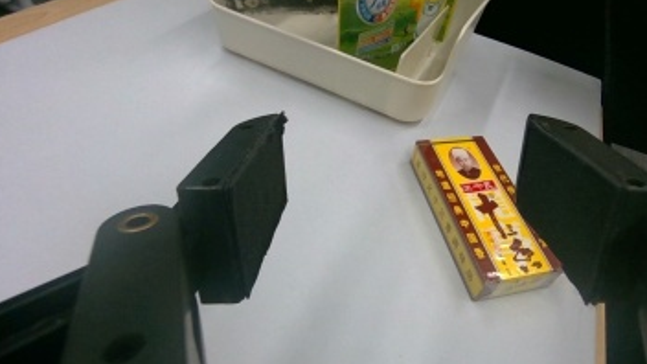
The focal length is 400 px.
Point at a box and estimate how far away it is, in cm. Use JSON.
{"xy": [508, 263], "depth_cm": 23.8}
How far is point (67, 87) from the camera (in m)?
0.310
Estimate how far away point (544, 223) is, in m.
0.095
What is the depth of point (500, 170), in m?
0.295
